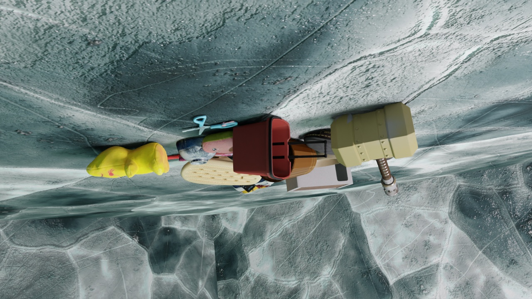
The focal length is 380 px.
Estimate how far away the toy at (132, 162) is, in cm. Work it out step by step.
Edges: (87, 165), (167, 159)
Physical size ≈ 21.1 cm
Size in pixels = √((167 − 87)² + (165 − 159)²) = 80 px
Depth = focal length × physical size ÷ size in pixels = 380 × 21.1 ÷ 80 = 100.2 cm
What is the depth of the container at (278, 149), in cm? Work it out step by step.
Edges: (232, 151), (325, 151)
Physical size ≈ 22.3 cm
Size in pixels = 325 − 232 = 93 px
Depth = focal length × physical size ÷ size in pixels = 380 × 22.3 ÷ 93 = 91.1 cm
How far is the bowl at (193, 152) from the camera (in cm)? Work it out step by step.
Edges: (178, 153), (214, 153)
Physical size ≈ 9.9 cm
Size in pixels = 214 − 178 = 36 px
Depth = focal length × physical size ÷ size in pixels = 380 × 9.9 ÷ 36 = 104.5 cm
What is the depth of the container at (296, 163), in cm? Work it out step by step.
Edges: (298, 140), (267, 180)
Physical size ≈ 15.0 cm
Size in pixels = √((298 − 267)² + (180 − 140)²) = 51 px
Depth = focal length × physical size ÷ size in pixels = 380 × 15.0 ÷ 51 = 111.8 cm
